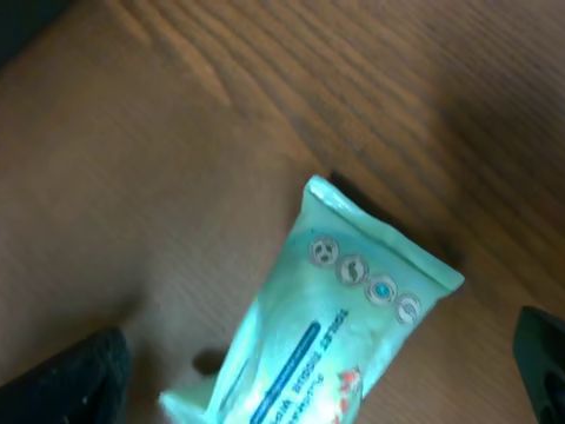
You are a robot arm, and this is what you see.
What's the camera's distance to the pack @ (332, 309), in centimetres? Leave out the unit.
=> 16.8
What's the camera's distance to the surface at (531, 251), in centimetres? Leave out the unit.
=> 19.0
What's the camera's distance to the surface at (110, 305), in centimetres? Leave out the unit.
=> 20.3
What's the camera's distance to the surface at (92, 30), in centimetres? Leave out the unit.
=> 22.7
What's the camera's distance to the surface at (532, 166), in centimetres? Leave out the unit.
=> 19.6
